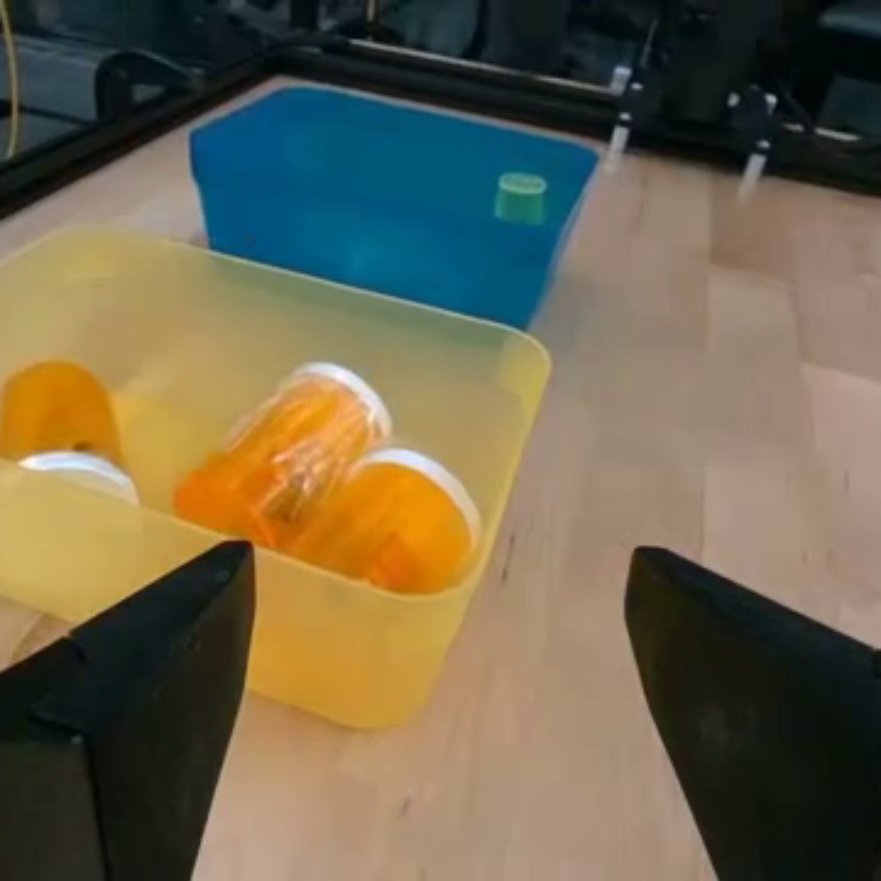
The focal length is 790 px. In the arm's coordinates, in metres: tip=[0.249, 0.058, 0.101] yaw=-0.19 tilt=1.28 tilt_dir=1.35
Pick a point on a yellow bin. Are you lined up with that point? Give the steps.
Yellow bin: pixel (187, 321)
Spot straight below the gripper: below the image
Gap right in the image: about -0.076 m
Gap up in the image: about 0.202 m
Image right, in the arm's axes = (cos(yaw), sin(yaw)) = (cos(-0.19), sin(-0.19)) = (0.982, -0.189)
Image up, in the arm's axes = (-sin(yaw), cos(yaw)) = (0.189, 0.982)
Move = gap right * image right + gap up * image up = -0.076 * (0.982, -0.189) + 0.202 * (0.189, 0.982) = (-0.036, 0.213) m
Target = tip + move = (0.249, 0.058) + (-0.036, 0.213) = (0.213, 0.271) m
Length of the move = sqrt((-0.036)^2 + 0.213^2) = 0.216 m
Lined up (within 0.02 m)? 0.216 >= 0.02, so no
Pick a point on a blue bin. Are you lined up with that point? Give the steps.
Blue bin: pixel (409, 160)
Spot straight below the gripper: below the image
Gap right in the image: about 0.018 m
Gap up in the image: about 0.397 m
Image right, in the arm's axes = (cos(yaw), sin(yaw)) = (cos(-0.19), sin(-0.19)) = (0.982, -0.189)
Image up, in the arm's axes = (-sin(yaw), cos(yaw)) = (0.189, 0.982)
Move = gap right * image right + gap up * image up = 0.018 * (0.982, -0.189) + 0.397 * (0.189, 0.982) = (0.093, 0.386) m
Target = tip + move = (0.249, 0.058) + (0.093, 0.386) = (0.342, 0.444) m
Length of the move = sqrt(0.093^2 + 0.386^2) = 0.397 m
Lined up (within 0.02 m)? 0.397 >= 0.02, so no
